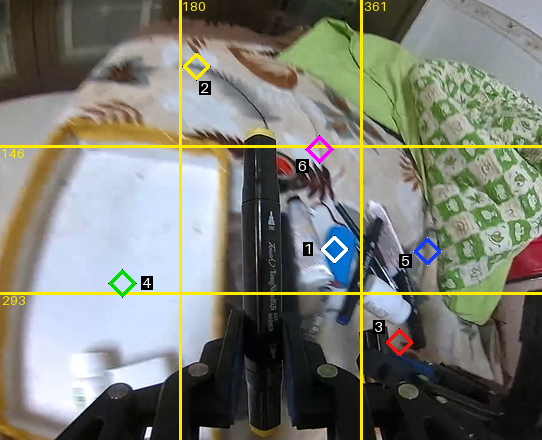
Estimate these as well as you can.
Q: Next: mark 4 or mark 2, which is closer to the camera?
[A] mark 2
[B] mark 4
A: [B]
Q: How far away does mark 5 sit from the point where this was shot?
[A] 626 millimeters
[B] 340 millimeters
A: [B]
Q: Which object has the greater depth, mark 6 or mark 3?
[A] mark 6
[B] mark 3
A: [A]
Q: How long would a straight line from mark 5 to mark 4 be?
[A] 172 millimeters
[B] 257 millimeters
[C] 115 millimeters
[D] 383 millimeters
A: [D]
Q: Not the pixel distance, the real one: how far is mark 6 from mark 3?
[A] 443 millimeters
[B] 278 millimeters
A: [B]
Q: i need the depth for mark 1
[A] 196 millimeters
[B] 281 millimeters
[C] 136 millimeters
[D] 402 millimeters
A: [B]
